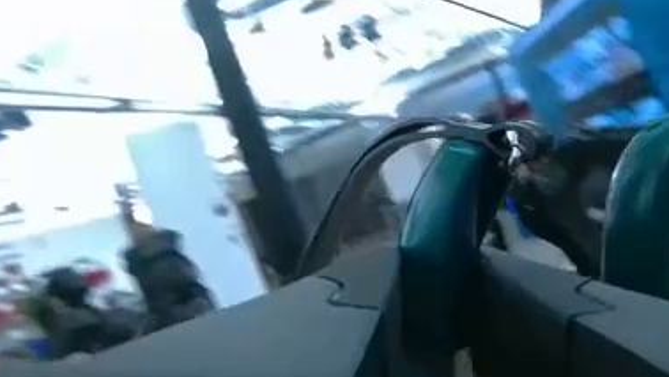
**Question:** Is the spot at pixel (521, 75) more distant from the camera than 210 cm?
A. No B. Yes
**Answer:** A

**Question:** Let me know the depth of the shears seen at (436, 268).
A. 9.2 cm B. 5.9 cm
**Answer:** A

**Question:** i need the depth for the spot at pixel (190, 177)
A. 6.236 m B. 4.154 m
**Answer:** B

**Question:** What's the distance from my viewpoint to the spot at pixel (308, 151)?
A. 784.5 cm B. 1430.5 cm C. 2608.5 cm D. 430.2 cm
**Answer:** D

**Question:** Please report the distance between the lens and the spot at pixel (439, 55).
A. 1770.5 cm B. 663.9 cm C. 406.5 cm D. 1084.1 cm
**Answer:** C

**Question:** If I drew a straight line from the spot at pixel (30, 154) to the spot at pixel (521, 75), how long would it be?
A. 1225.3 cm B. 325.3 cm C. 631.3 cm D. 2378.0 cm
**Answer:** B

